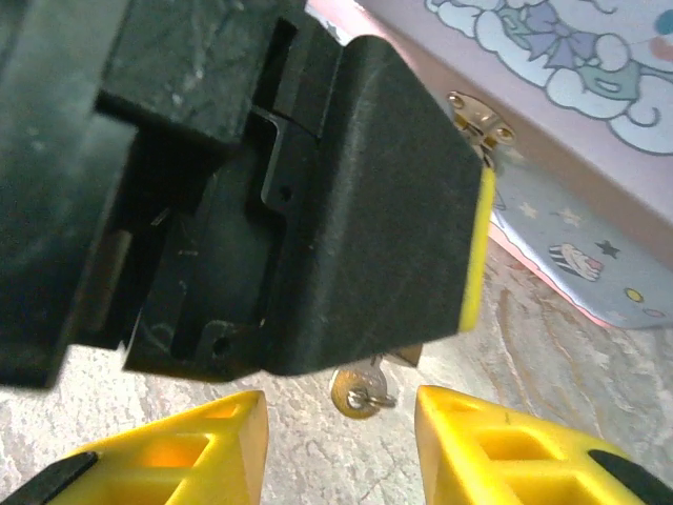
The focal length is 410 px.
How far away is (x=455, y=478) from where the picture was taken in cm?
6.5

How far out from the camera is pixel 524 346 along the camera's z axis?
0.511 feet

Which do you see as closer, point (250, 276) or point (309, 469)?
point (250, 276)

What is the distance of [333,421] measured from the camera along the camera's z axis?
0.155 meters

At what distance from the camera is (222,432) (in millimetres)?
71

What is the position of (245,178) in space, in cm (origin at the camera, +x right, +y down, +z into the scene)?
(-1.4, -1.2, 6.4)

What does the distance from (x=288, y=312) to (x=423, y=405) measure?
0.132 ft

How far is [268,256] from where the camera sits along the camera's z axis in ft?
0.217

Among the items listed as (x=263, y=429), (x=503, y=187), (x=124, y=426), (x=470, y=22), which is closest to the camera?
(x=263, y=429)

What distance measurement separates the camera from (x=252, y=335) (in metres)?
0.062

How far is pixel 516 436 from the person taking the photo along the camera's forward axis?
0.071 metres

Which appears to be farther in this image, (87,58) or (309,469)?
(309,469)

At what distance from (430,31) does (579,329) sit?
121 millimetres

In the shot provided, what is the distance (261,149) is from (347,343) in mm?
34

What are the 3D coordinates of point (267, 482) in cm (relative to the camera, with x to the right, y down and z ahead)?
(-2.6, 8.5, 15.1)

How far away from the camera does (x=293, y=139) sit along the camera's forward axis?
0.219 ft

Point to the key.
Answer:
(360, 390)

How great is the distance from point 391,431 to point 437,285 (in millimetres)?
98
